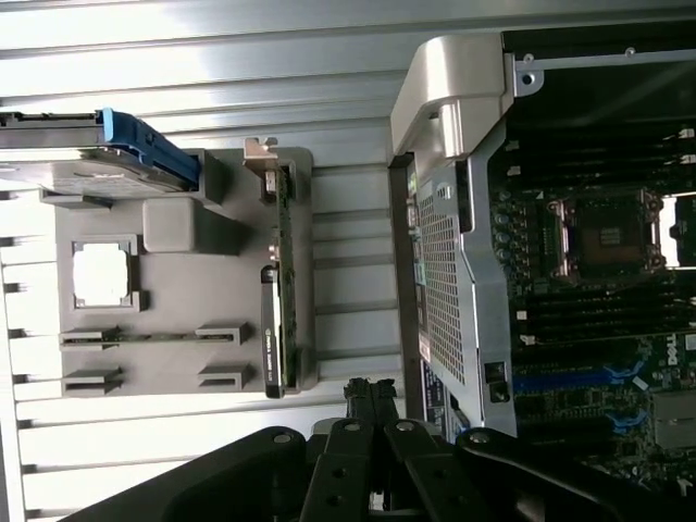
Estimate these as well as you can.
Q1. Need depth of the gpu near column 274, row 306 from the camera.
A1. 29.0 centimetres

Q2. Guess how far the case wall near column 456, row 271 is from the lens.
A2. 23.1 centimetres

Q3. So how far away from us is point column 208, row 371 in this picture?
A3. 35.2 centimetres

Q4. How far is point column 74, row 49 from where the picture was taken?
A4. 36.7 centimetres

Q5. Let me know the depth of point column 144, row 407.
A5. 37.4 centimetres

